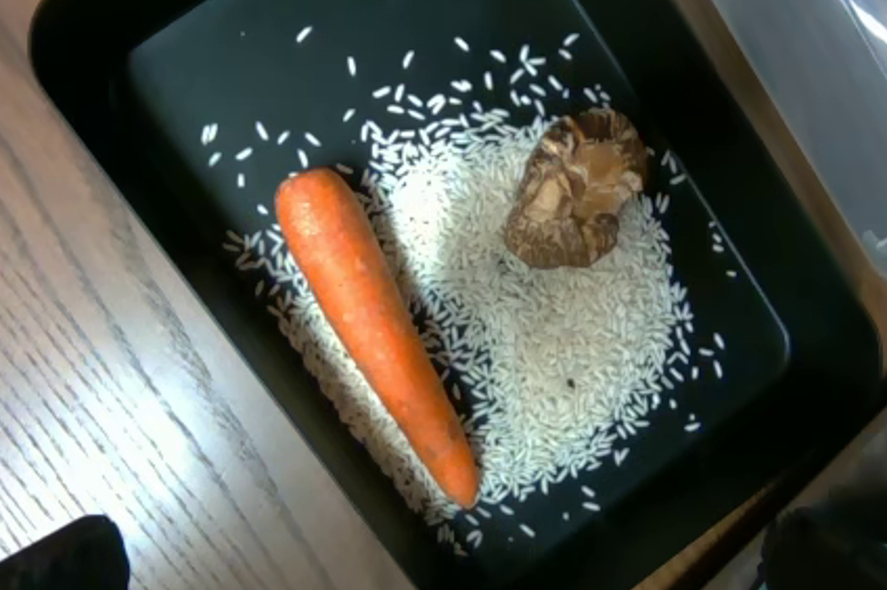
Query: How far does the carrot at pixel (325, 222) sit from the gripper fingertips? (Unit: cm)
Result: 15.0 cm
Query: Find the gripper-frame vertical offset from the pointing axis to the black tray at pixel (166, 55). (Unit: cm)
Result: up by 4.7 cm
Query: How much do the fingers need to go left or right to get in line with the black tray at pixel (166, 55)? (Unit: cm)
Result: left by 10.2 cm
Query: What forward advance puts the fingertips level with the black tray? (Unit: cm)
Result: 18.9 cm
